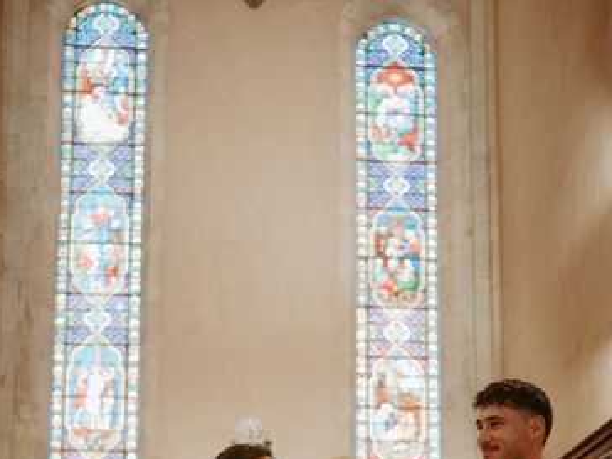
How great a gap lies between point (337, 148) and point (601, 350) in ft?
15.1

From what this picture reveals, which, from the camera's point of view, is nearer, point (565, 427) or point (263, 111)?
point (565, 427)

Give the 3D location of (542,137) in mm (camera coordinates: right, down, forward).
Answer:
(1796, -703, 14314)

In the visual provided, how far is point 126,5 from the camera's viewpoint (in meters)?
16.5

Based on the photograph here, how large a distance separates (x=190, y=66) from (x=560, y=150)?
3909 millimetres

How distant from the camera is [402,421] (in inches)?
618

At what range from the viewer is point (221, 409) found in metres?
15.4

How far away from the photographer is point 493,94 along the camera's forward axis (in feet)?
53.5

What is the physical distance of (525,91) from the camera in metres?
15.0

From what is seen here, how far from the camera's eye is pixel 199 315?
15.6 metres

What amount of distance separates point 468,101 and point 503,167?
31.0 inches

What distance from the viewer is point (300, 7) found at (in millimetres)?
16410

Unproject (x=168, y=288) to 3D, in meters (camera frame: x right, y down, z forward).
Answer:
(-1.14, 0.49, 15.69)

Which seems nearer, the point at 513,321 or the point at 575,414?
the point at 575,414

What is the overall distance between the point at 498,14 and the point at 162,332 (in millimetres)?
4015

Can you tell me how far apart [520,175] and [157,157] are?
10.2 ft

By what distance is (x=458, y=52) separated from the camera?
16.5 m

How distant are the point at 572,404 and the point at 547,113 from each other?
94.5 inches

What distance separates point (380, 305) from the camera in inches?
629

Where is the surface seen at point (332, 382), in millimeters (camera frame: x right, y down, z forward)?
(215, 1259, 15549)

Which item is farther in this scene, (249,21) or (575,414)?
(249,21)
